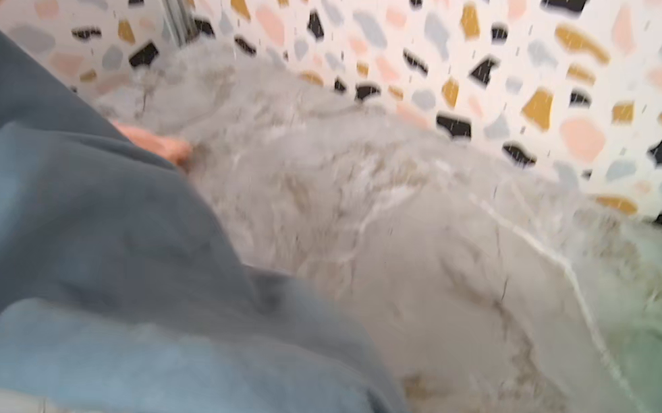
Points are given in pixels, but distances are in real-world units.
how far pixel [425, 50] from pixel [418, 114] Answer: ~10.0 centimetres
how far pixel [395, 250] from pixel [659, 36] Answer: ~34.2 centimetres
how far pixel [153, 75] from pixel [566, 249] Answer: ~65.6 centimetres
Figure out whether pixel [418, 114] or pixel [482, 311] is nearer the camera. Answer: pixel [482, 311]
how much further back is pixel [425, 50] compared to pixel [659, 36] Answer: ~18.2 centimetres
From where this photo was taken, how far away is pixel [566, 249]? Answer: ~49.2 centimetres
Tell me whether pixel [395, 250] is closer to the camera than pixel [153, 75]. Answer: yes
